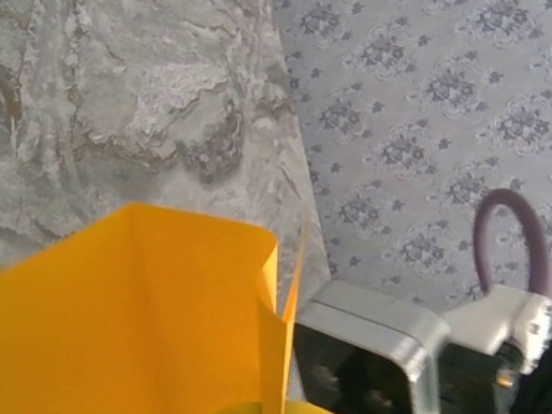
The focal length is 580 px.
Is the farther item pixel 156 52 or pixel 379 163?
pixel 379 163

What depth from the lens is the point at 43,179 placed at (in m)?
0.318

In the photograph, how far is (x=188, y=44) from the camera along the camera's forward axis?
47.7 centimetres

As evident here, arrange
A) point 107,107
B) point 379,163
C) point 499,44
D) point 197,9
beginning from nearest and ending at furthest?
point 107,107 < point 197,9 < point 499,44 < point 379,163

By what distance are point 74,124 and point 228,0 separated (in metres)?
0.265

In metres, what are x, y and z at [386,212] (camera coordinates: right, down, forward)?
(0.130, 0.006, 0.681)

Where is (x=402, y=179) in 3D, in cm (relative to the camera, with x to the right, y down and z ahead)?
(14.6, -3.1, 66.9)

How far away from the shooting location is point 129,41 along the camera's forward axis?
409mm

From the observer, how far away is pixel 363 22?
0.669 m

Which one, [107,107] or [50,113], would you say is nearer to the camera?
[50,113]

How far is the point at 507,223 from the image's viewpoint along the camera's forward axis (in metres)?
0.626

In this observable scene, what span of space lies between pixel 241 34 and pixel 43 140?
29.4cm

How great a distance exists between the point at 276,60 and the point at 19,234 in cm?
40.3

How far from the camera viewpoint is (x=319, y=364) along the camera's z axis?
0.170 metres

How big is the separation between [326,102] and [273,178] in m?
0.167

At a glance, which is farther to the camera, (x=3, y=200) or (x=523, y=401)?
(x=3, y=200)

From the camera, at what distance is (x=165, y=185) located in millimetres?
417

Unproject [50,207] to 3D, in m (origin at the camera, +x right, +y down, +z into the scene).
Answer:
(-0.126, 0.000, 0.319)

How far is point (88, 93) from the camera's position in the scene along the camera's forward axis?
362 mm

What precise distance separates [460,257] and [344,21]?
0.303 meters

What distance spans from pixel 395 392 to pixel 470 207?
52.4 cm

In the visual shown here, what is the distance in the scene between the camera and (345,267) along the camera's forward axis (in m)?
0.711

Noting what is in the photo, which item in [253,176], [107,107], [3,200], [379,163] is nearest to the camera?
[3,200]
